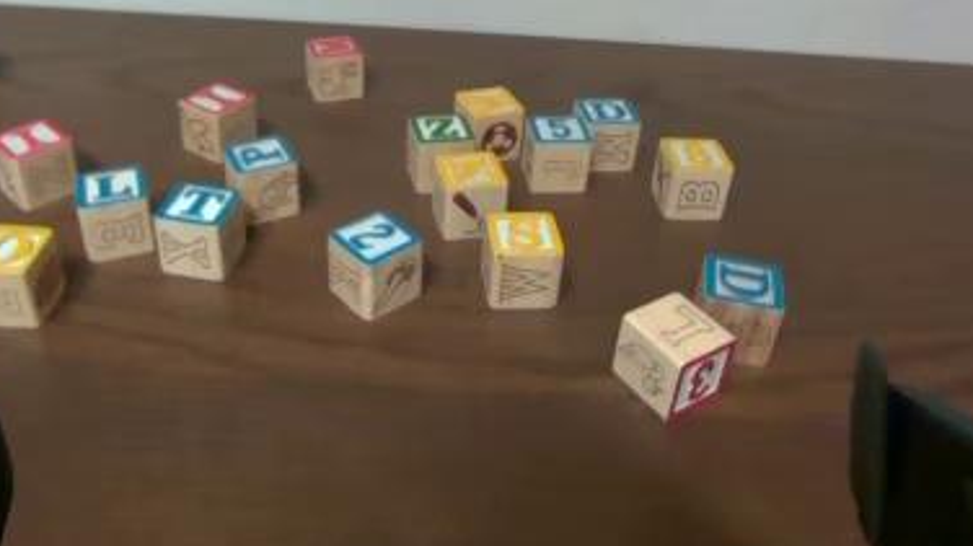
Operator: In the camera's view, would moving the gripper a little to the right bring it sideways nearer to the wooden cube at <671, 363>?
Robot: Yes.
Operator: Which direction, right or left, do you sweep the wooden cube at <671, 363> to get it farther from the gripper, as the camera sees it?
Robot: Right.
